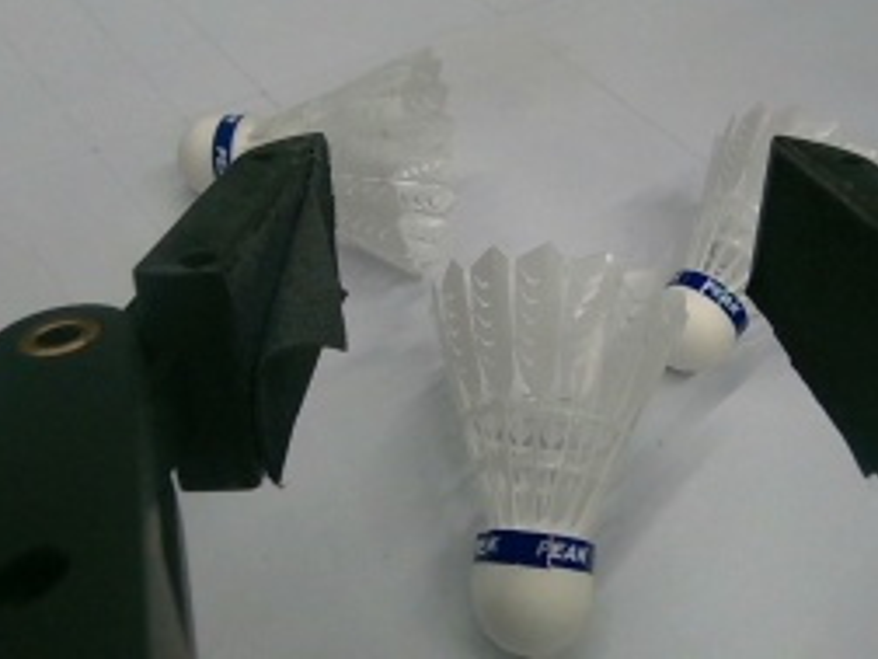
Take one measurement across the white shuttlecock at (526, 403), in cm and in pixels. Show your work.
True size ~ 7.0 cm
Edge pixels: (470, 581), (573, 259)
Size in the image = sqrt((573 - 470)**2 + (581 - 259)**2) = 338 px
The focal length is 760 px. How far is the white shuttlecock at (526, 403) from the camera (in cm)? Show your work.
Depth = focal length * true size / size in the image = 760 * 7.0 / 338 = 15.7 cm
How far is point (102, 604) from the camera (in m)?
0.05
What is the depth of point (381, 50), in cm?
30.6
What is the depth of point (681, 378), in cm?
22.0
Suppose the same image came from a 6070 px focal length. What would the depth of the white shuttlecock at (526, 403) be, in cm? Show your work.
Depth = focal length * true size / size in the image = 6070 * 7.0 / 338 = 125.7 cm
